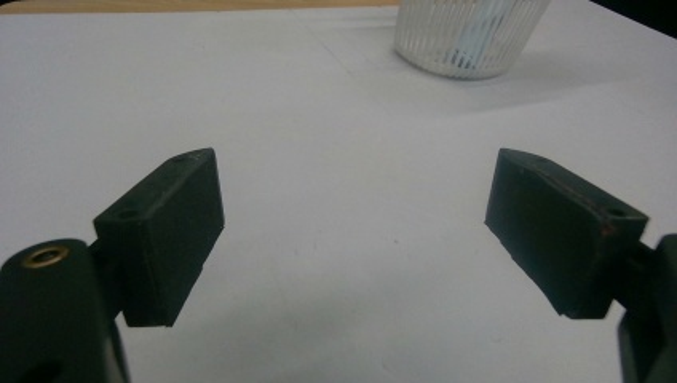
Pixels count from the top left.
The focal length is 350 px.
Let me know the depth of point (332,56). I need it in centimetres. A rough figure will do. 32cm
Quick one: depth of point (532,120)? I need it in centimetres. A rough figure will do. 29cm
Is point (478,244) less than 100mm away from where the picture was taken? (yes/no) No
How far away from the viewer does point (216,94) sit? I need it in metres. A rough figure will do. 0.25m
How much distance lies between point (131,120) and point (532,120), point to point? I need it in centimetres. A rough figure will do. 30cm
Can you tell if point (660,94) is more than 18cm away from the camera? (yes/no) Yes
